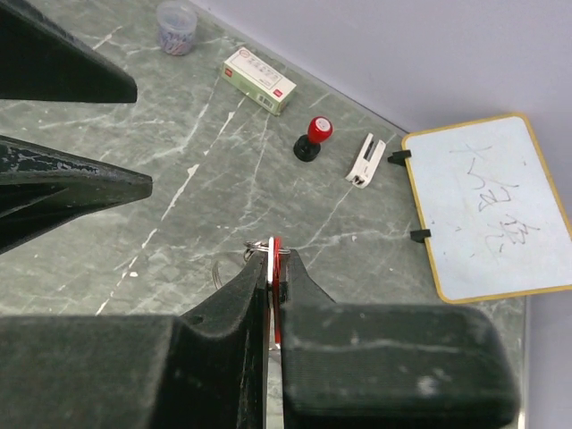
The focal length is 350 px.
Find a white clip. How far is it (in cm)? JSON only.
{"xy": [372, 151], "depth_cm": 59.7}
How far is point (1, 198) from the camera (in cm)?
10.1
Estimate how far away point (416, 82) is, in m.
0.618
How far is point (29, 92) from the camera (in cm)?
14.1
